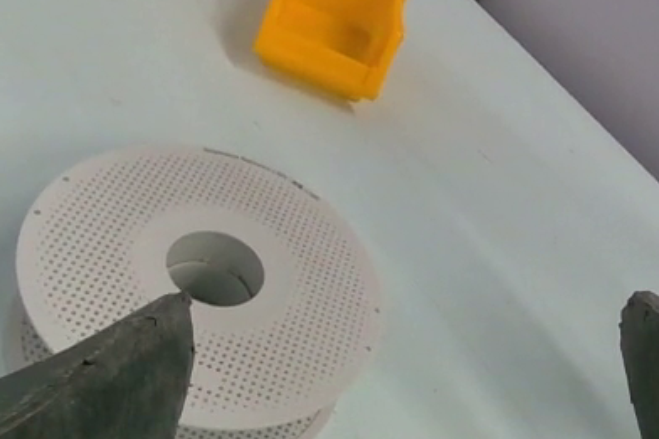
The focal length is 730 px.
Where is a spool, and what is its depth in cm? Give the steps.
Position in the image: (160, 221)
Edges: (45, 190), (329, 408)
Span in the image = √((329 - 45)² + (408 - 190)²) = 358 px
True span ≈ 19.1 cm
Distance = focal length × true span / span in the image = 730 × 19.1 / 358 = 38.9 cm
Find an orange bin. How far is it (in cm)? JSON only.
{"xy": [333, 29], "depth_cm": 76.7}
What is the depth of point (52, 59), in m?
0.556
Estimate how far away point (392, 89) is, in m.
0.746
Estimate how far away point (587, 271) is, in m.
0.671
